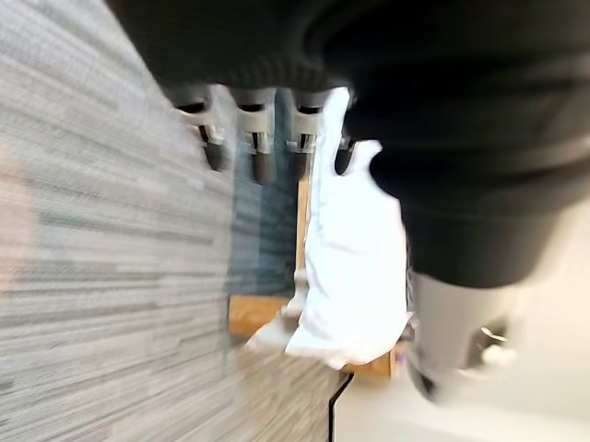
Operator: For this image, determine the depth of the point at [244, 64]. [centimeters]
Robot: Approximately 7.5 centimeters.
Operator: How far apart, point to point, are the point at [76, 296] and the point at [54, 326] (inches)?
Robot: Approximately 2.6 inches.
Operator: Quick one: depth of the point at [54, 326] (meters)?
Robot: Approximately 0.578 meters.
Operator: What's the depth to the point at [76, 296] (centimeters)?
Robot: Approximately 61.2 centimeters.
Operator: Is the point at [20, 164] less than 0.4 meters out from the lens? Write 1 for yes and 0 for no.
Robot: 0
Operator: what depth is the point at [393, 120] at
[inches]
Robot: Approximately 2.5 inches.
